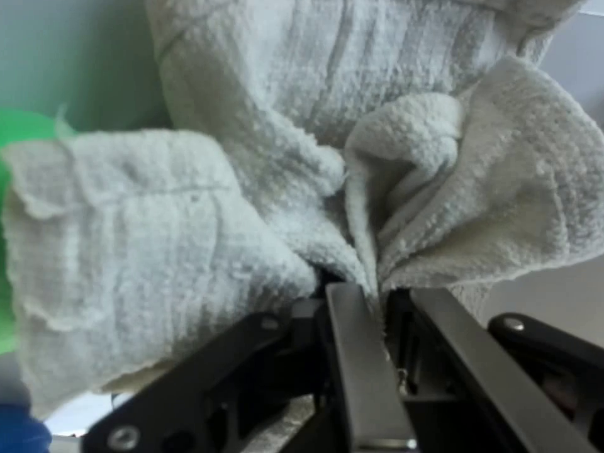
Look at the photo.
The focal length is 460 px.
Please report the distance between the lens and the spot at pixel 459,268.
13.3cm

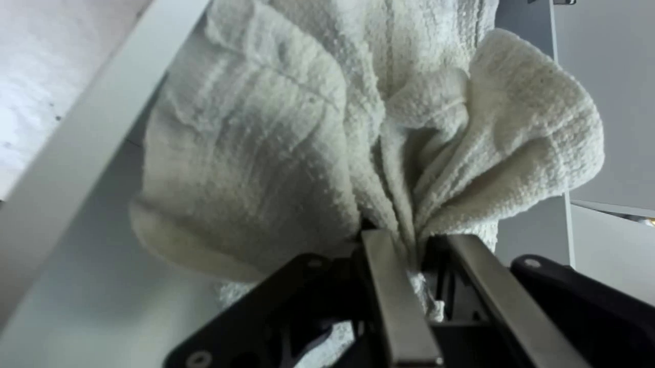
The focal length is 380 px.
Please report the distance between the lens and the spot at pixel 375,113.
11.4cm

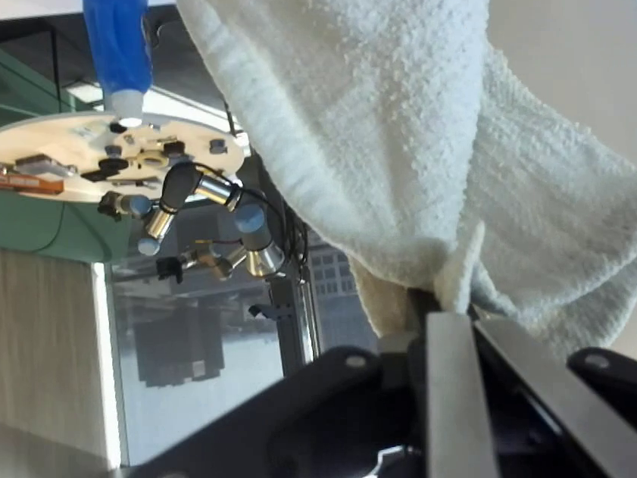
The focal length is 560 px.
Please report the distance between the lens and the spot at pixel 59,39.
247.2cm

